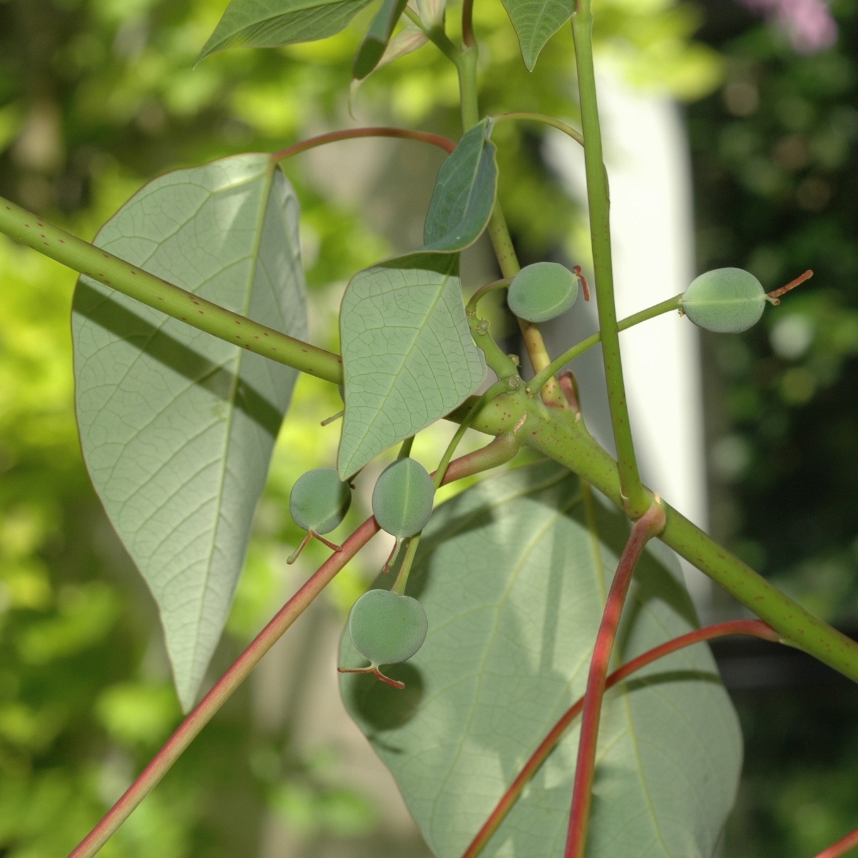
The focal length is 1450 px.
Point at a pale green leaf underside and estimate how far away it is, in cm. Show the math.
Location: (188, 386)
Edges: (184, 703), (213, 163)
Span in pixels = √((213 - 184)² + (703 - 163)²) = 541 px
Physical span ≈ 7.7 cm
Depth = focal length · physical span / span in pixels = 1450 · 7.7 / 541 = 20.6 cm
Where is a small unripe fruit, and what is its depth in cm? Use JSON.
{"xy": [725, 300], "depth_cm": 16.4}
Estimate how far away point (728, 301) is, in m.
0.164
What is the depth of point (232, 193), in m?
0.216
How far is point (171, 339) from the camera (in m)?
0.204
